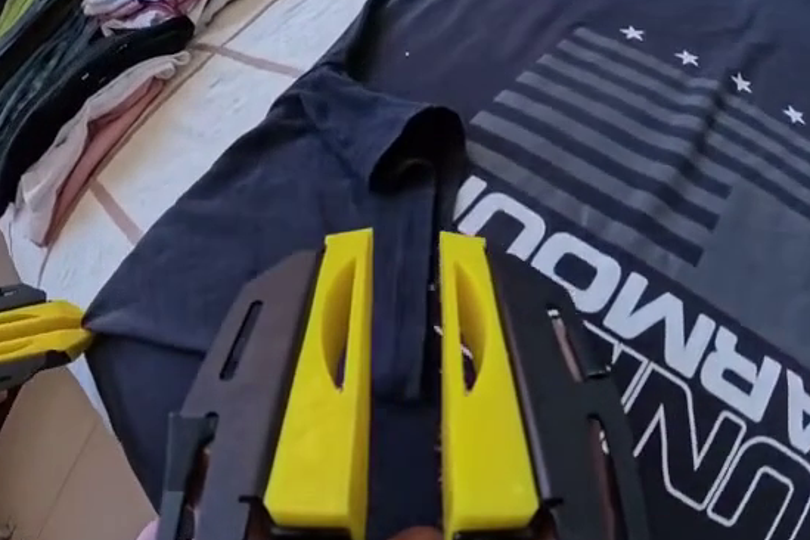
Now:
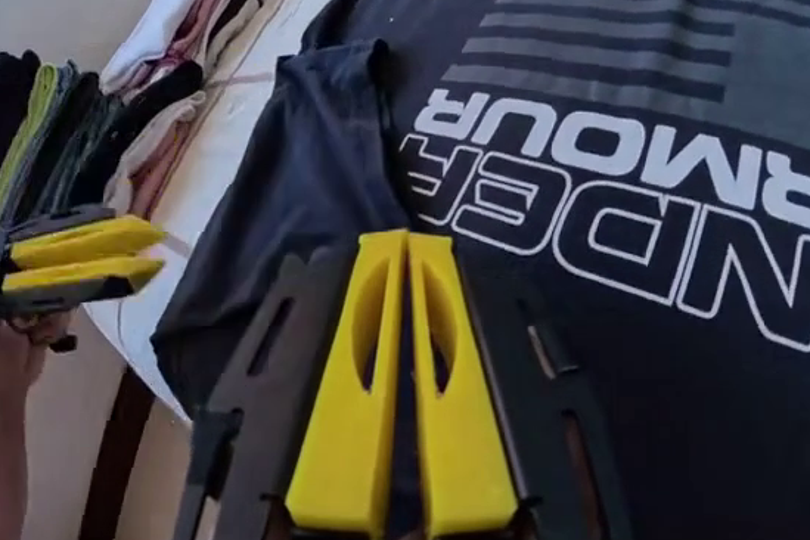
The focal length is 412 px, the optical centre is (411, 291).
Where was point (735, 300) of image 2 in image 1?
[651, 453]
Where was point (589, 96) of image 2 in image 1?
[580, 220]
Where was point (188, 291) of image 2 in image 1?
[133, 286]
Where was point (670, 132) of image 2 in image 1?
[642, 282]
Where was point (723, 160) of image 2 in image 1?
[680, 324]
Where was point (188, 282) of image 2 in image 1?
[133, 274]
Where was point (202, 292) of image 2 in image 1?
[150, 295]
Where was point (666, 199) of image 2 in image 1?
[620, 348]
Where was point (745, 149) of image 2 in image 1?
[702, 319]
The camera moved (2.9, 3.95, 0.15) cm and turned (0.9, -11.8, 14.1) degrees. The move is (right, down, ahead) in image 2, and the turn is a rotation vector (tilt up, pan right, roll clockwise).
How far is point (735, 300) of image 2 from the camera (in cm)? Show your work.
Same point in image 1: (651, 453)
Lens distortion: too large to triangulate
Estimated depth ≈ 13.1 cm
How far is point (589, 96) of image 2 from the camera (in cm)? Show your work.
Same point in image 1: (580, 220)
Lens distortion: too large to triangulate
Estimated depth ≈ 19.0 cm
